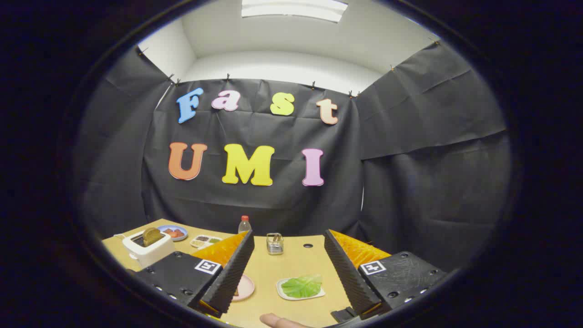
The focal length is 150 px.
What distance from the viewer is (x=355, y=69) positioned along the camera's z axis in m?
1.709

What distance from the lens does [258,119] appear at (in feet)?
3.423

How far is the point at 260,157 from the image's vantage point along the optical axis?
1015 millimetres

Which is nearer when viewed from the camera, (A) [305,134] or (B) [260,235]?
(B) [260,235]

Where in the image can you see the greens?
[302, 286]

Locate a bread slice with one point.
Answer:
(151, 236)

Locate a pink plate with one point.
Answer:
[245, 287]

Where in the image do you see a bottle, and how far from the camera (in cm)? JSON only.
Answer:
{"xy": [245, 225], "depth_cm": 57.9}

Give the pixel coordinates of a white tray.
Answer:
(283,291)

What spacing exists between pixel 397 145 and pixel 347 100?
2.528 ft

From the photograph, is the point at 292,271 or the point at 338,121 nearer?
the point at 292,271

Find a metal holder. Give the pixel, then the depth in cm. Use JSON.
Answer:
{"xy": [275, 243], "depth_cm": 59.8}

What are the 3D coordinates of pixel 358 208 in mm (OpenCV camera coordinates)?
(493, 383, 1040)

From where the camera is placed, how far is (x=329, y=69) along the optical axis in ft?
5.153

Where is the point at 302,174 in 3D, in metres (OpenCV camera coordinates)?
(0.050, 0.067, 1.055)

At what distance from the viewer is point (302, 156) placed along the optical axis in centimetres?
108.0

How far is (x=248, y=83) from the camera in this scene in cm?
105.1

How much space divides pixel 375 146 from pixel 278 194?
0.828 metres

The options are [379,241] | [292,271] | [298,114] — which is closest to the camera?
[292,271]

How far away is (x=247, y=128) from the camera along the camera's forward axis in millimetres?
1012

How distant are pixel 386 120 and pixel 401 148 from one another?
0.292 meters

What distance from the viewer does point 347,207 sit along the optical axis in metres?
1.044

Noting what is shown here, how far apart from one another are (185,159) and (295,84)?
1190 mm
